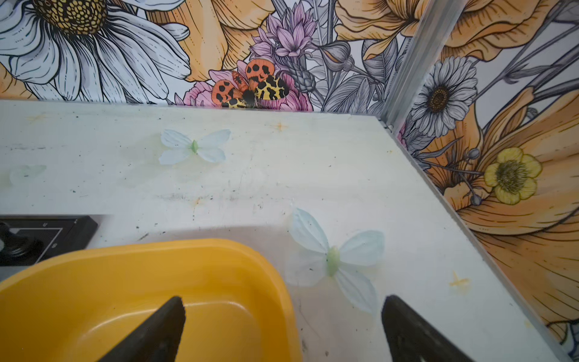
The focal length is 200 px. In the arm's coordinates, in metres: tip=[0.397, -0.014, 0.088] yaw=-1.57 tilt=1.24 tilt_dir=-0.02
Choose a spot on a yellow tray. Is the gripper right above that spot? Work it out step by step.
Yellow tray: pixel (157, 250)
Going straight down, the gripper lands at: (279, 317)
Error right in the image ≈ -0.074 m
Error up in the image ≈ 0.032 m
Image right, in the arm's axes = (cos(yaw), sin(yaw)) = (cos(-1.57), sin(-1.57)) = (0.001, -1.000)
Image up, in the arm's axes = (-sin(yaw), cos(yaw)) = (1.000, 0.001)
Move = error right × image right + error up × image up = -0.074 × (0.001, -1.000) + 0.032 × (1.000, 0.001) = (0.032, 0.074) m
Target = tip + move = (0.397, -0.014) + (0.032, 0.074) = (0.429, 0.060) m
Distance to move = √(0.032² + 0.074²) = 0.081 m
Lined up (within 0.02 m)? 0.081 ≥ 0.02, so no
